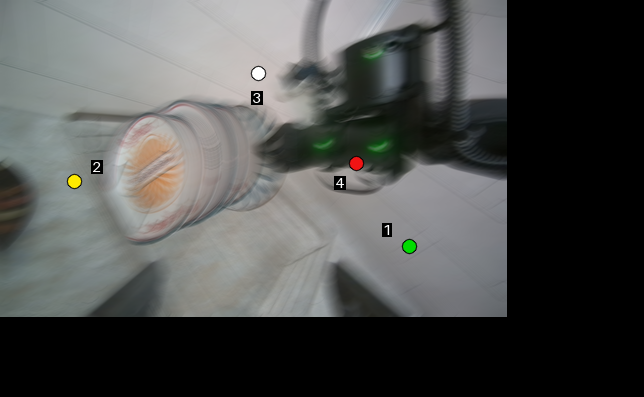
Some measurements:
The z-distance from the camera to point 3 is 60.0 cm.
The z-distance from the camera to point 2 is 30.9 cm.
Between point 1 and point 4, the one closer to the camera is point 4.
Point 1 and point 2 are 90.0 cm apart.
